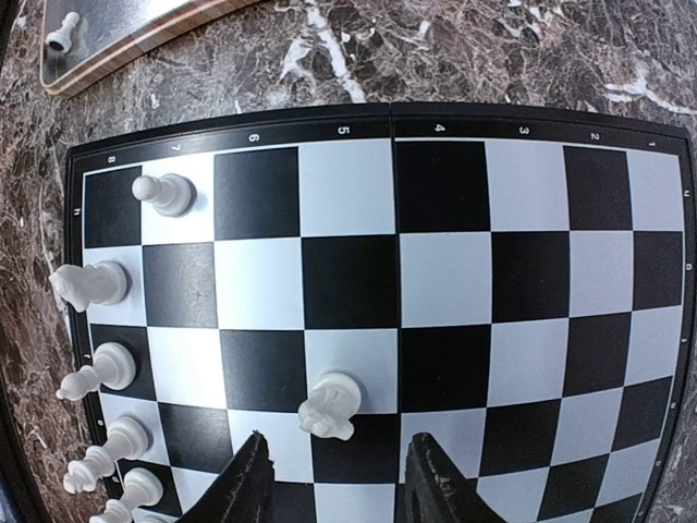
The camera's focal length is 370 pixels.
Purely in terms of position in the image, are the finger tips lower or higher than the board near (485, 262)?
lower
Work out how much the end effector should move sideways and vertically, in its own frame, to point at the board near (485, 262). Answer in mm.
right 49mm; up 36mm
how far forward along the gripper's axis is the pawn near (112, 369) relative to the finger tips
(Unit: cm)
~3cm
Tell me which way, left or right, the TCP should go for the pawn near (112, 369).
left
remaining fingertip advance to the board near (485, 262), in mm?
~46mm
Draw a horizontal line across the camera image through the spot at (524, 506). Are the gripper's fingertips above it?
yes
